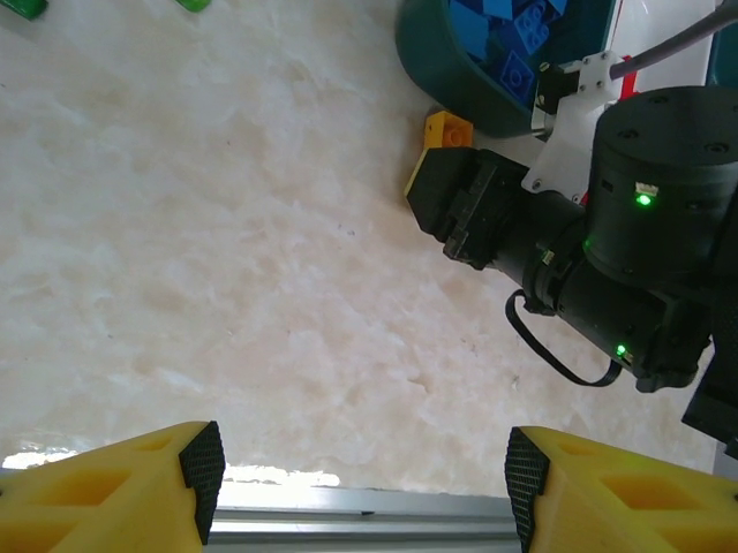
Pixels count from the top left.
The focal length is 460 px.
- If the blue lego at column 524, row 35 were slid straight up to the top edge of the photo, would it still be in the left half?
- No
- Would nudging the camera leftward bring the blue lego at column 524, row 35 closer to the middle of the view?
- No
